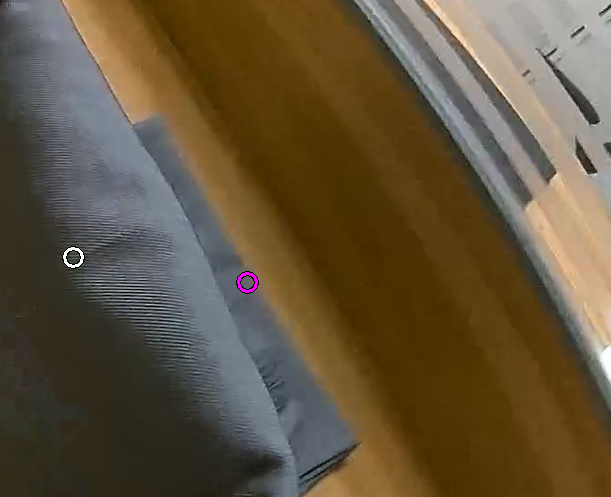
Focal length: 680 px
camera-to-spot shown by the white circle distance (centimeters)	15.6
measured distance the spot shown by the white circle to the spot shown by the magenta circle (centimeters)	21.3
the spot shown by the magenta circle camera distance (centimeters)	36.7
